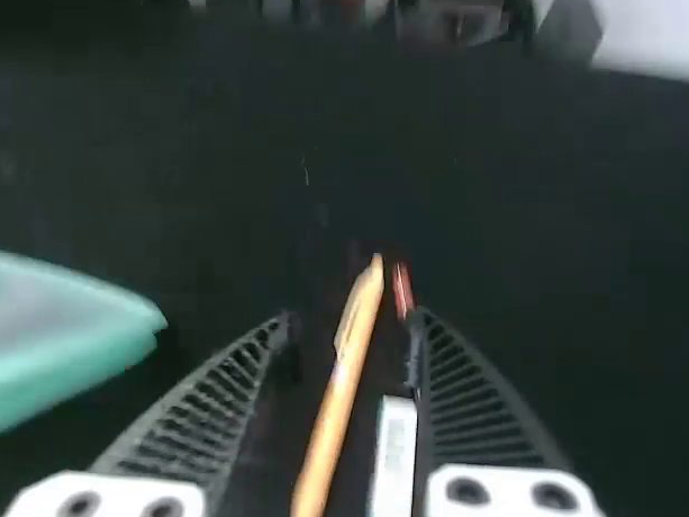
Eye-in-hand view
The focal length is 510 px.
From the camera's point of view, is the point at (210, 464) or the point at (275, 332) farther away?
The point at (275, 332) is the farther one.
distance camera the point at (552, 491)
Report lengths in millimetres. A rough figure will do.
Roughly 78 mm from the viewpoint.
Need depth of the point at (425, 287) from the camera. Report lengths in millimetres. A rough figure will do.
The camera is 307 mm from the point at (425, 287).
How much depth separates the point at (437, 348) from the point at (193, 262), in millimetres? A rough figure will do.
Close to 188 mm.
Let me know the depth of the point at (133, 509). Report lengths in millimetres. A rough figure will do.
Roughly 72 mm from the viewpoint.
